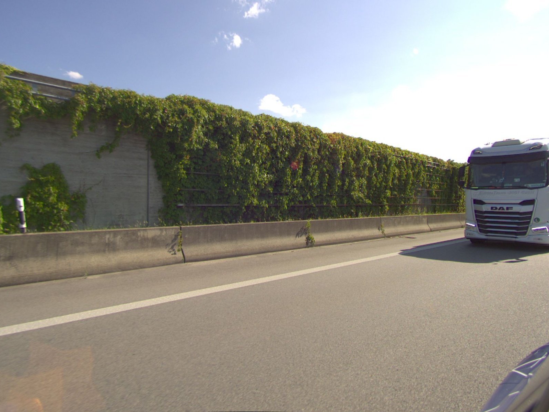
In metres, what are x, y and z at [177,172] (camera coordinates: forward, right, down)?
(10.12, -2.94, -0.97)

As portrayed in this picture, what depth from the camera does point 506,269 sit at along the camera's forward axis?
8.20 metres

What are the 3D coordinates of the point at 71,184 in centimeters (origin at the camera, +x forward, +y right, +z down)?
(835, -520, -52)

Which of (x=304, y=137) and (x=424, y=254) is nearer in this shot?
(x=424, y=254)

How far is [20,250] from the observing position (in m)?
6.05

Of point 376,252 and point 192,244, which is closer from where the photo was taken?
point 192,244

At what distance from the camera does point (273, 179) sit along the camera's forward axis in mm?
12778

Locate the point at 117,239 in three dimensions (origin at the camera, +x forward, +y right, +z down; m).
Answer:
(7.30, -3.48, 0.71)

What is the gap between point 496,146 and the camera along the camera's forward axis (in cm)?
1248

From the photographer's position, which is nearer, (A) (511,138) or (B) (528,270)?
(B) (528,270)

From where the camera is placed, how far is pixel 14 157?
750cm

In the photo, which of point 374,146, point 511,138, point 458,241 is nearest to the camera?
point 511,138

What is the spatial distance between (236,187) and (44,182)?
5.65 metres

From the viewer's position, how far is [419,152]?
72.6ft

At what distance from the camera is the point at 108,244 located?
7.18m

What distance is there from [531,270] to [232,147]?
842 centimetres

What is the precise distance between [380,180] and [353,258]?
1007cm

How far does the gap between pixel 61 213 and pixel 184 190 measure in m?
3.44

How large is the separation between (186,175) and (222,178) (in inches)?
58.0

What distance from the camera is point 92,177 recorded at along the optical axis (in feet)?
28.6

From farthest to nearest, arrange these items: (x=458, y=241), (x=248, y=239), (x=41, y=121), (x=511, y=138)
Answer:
(x=458, y=241) > (x=511, y=138) > (x=248, y=239) > (x=41, y=121)

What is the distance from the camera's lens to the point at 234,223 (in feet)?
31.9

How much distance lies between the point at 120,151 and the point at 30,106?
2350 mm
